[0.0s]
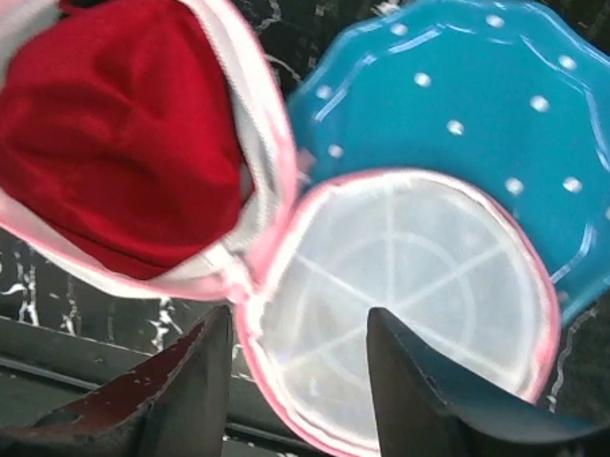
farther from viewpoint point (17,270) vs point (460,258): Point (17,270).
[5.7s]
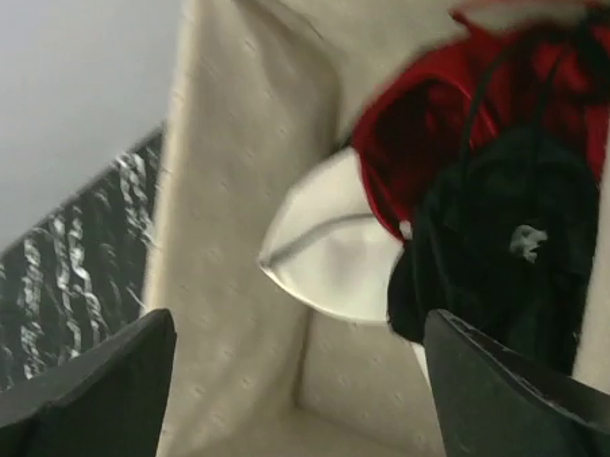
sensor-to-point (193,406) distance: 349 millimeters.
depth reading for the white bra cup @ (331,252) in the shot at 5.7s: 349 millimeters.
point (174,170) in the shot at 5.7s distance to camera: 324 millimeters.
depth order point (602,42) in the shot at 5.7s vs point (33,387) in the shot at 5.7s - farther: Point (602,42) in the shot at 5.7s.
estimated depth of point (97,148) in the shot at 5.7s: 615 millimeters.
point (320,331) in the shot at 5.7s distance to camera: 445 millimeters.
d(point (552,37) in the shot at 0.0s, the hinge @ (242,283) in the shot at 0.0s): 204 millimeters.
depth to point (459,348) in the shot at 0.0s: 283 millimeters.
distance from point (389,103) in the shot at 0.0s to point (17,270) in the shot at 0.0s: 305 millimeters.
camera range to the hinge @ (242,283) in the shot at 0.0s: 280 millimeters.
